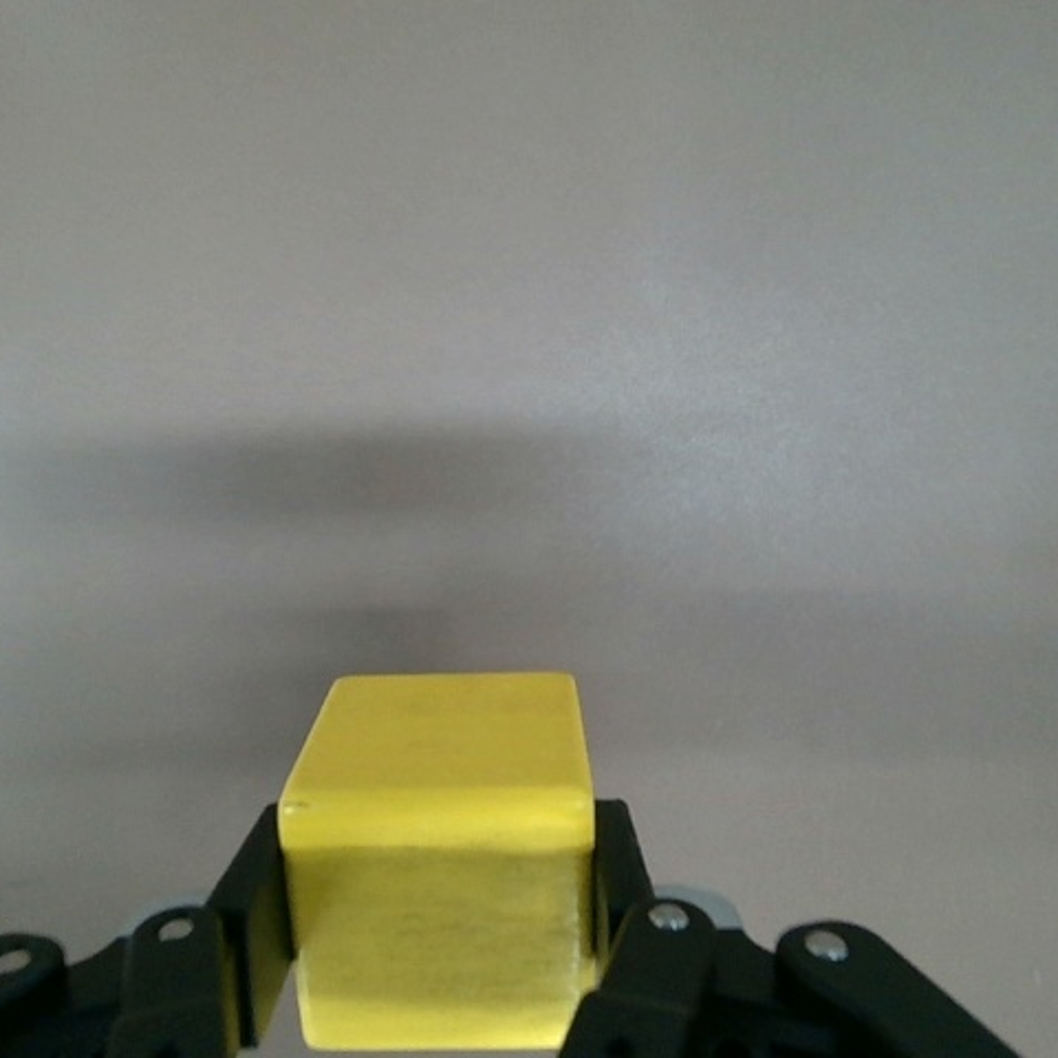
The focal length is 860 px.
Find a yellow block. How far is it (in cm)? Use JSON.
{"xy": [439, 792], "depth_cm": 13.5}
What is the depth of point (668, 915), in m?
0.115
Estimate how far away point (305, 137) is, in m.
0.265
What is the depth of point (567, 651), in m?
0.274
